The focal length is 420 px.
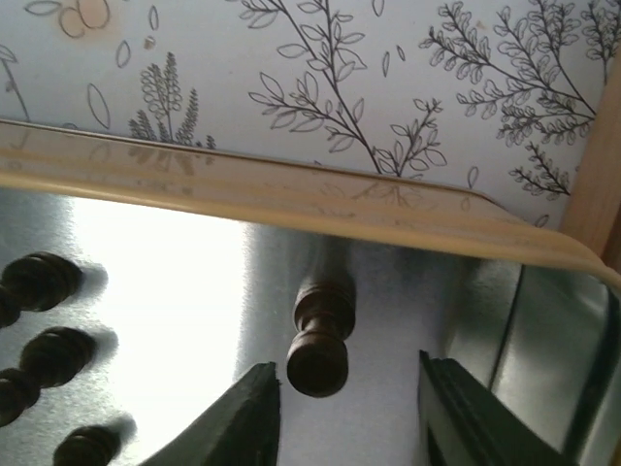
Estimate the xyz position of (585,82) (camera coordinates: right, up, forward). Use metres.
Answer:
(0.071, 0.039, 0.101)

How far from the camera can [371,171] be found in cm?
11.2

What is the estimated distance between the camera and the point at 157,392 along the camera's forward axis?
0.131 meters

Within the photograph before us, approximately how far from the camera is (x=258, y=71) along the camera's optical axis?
108 mm

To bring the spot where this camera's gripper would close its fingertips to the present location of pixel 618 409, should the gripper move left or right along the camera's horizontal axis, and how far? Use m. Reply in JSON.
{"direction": "right", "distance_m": 0.041}

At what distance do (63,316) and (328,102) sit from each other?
97 millimetres

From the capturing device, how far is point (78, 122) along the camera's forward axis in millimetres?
116

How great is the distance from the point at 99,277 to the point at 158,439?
55 mm

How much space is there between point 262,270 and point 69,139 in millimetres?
59

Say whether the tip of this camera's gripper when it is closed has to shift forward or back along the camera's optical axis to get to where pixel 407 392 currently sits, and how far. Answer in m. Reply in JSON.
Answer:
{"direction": "forward", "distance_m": 0.028}

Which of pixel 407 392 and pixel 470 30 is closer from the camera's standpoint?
pixel 470 30

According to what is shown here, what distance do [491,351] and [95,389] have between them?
4.72 inches

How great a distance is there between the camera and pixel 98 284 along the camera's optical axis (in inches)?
4.85

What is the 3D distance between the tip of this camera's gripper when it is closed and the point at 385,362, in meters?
0.029

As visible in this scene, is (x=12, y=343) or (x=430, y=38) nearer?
(x=430, y=38)

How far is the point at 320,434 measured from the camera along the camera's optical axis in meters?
0.129

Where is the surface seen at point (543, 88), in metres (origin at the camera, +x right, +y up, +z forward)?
(0.060, 0.037, 0.102)

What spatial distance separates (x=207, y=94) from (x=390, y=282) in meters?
0.070

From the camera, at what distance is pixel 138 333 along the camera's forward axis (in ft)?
0.414

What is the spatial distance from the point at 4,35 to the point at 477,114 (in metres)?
0.122

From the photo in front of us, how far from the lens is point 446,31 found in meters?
0.101

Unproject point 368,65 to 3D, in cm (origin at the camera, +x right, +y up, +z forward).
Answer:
(1.5, 4.3, 10.5)

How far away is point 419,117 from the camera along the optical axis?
107mm

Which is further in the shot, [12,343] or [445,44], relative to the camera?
[12,343]

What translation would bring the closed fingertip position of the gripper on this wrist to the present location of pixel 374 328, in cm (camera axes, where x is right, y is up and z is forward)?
(0.8, 0.7, 2.4)
